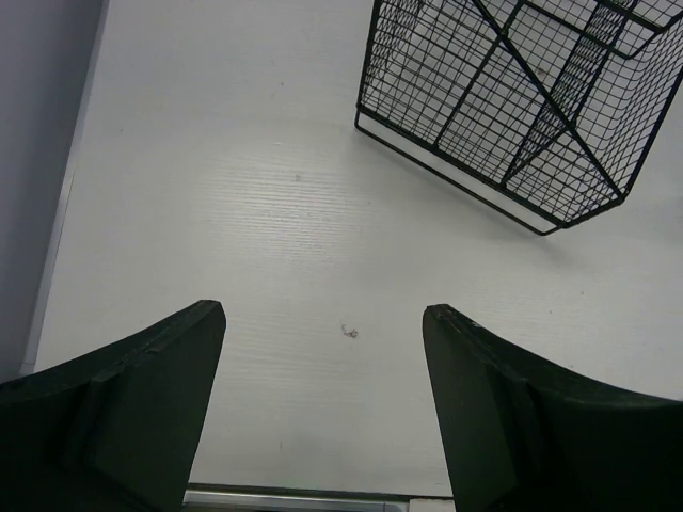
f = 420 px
Depth estimate for the surface at (190,462), please. -> Roughly 0.118 m.
Could you estimate how far the surface at (183,394) is from the camera? -> Roughly 0.111 m.
If I'm looking through this camera, how far away is the surface at (37,266)? -> Roughly 0.395 m.
Which lies at a shorter distance from the camera: the surface at (474,377) or the surface at (346,159)? -> The surface at (474,377).
Quick one: depth of the surface at (30,178)? -> Roughly 0.408 m.
does the surface at (558,92) exceed 0.22 m in distance from the camera
(yes/no) -> Yes.
